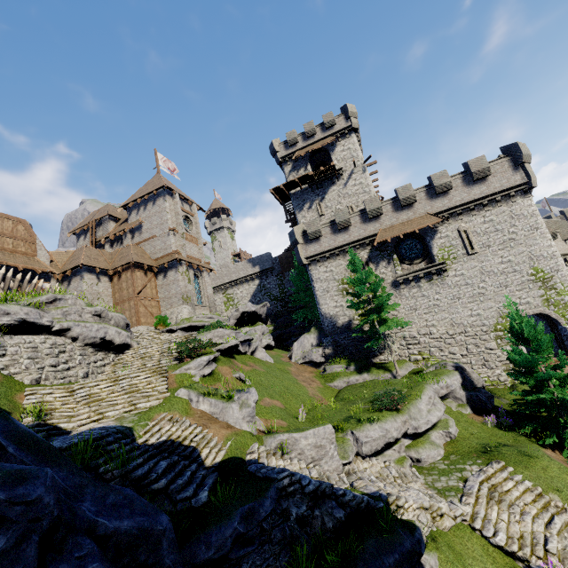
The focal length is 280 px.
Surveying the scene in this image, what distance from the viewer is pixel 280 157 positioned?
37.7 metres

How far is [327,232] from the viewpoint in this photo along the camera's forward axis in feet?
93.2

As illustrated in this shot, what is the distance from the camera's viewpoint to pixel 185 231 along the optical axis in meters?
33.9

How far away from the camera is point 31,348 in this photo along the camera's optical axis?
13680mm

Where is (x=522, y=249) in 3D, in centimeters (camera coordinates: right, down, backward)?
(1926, -276, -2295)

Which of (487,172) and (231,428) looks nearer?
(231,428)

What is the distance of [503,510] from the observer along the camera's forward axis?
1053cm

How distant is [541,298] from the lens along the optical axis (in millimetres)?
22078

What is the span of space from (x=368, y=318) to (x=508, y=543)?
540 inches

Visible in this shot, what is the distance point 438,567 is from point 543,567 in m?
3.27

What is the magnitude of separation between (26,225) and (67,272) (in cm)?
532

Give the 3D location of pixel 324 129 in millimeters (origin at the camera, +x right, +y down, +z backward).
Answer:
(5132, -19682, -36094)

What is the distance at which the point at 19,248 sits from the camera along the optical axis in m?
22.5

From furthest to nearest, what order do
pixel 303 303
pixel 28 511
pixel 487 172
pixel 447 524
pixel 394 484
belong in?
pixel 303 303
pixel 487 172
pixel 394 484
pixel 447 524
pixel 28 511

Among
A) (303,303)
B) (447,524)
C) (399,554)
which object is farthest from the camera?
(303,303)

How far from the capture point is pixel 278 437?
11.8m

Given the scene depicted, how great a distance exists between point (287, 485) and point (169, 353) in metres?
12.5

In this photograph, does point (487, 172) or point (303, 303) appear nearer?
point (487, 172)

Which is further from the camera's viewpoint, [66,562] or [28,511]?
[66,562]

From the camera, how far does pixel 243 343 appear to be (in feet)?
74.6

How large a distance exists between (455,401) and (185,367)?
16.7 m

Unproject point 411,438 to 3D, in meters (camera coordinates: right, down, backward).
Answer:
(6.77, 8.23, -15.09)

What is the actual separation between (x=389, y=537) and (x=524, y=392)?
41.2ft
